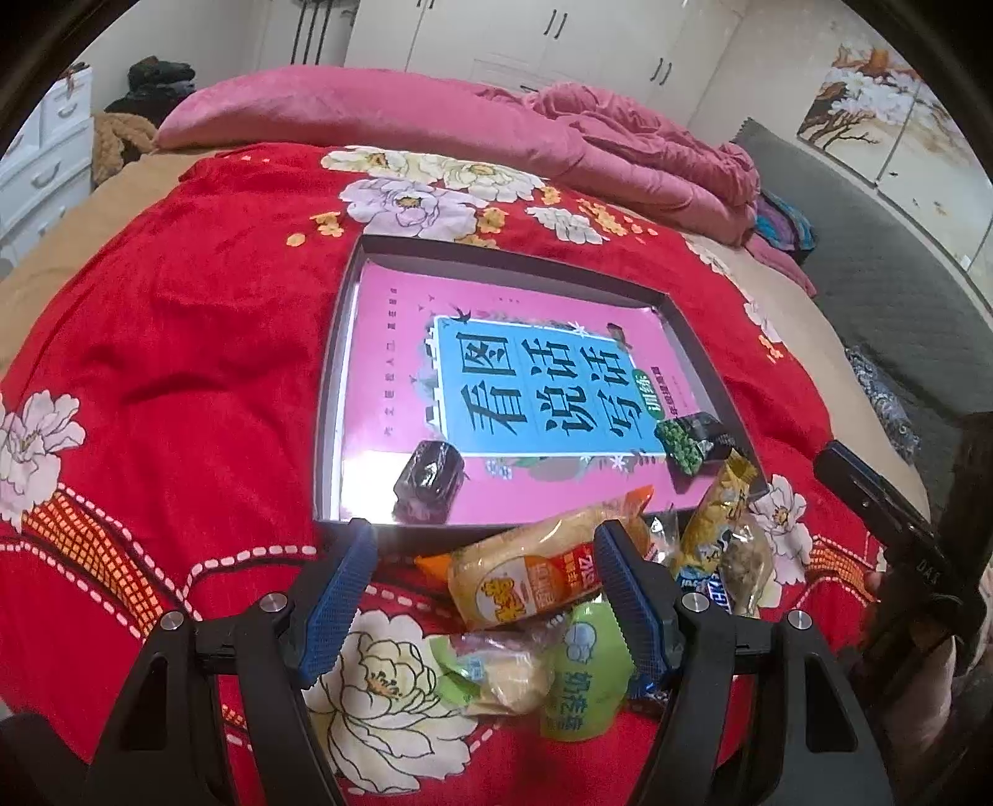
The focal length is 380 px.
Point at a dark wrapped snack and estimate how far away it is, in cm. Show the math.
Pixel: (429, 475)
Endpoints: (400, 473), (456, 496)
Size in pixels = sqrt((456 - 400)^2 + (496 - 473)^2) = 61 px
True size ≈ 2.8 cm
Distance = focal length * true size / size in pixels = 380 * 2.8 / 61 = 17.4 cm
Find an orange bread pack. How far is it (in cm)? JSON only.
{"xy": [528, 580], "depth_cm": 14.4}
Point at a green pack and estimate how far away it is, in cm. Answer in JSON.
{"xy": [587, 676], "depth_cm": 13.1}
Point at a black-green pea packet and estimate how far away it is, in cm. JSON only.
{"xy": [689, 441], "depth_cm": 24.6}
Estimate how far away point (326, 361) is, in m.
0.184
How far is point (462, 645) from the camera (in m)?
0.144
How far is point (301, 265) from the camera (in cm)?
26.0
